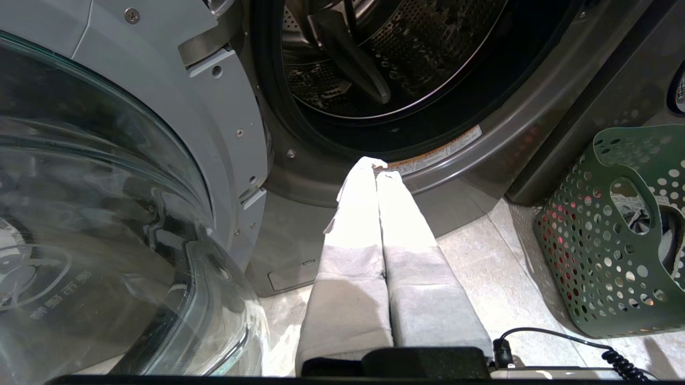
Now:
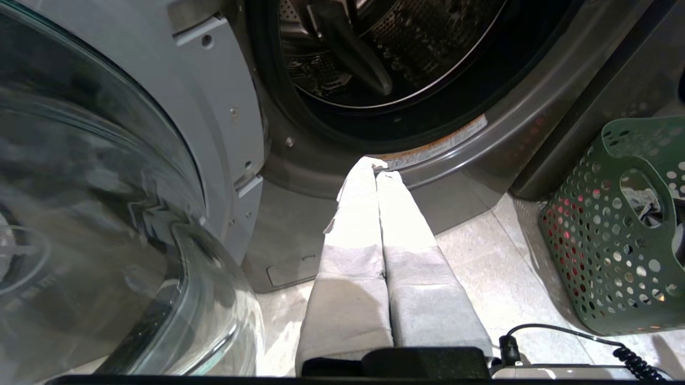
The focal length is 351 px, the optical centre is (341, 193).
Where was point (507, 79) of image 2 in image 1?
[500, 91]
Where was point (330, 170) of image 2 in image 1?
[329, 180]
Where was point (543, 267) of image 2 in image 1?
[538, 271]
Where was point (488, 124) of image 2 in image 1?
[483, 134]
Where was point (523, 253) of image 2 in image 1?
[518, 258]
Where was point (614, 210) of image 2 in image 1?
[605, 217]
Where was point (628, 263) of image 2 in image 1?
[618, 268]
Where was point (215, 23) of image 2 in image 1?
[224, 55]
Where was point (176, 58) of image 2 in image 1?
[188, 86]
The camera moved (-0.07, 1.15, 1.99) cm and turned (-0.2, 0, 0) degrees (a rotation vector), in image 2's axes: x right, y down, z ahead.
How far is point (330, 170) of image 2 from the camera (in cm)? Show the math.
In image 1: (329, 180)
Lens distortion: small
Corrected for the turn = (329, 180) rotated by (0.2, 0, 0) degrees = (329, 179)
Disparity in y = 179 - 170 = 9 px, too small to triangulate
Depth ~ 52.8 cm
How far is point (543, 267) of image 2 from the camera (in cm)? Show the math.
In image 1: (538, 271)
Lens distortion: small
Corrected for the turn = (538, 271) rotated by (0.2, 0, 0) degrees = (538, 270)
Disparity in x = 538 - 543 = -5 px, too small to triangulate
Depth ~ 82.1 cm
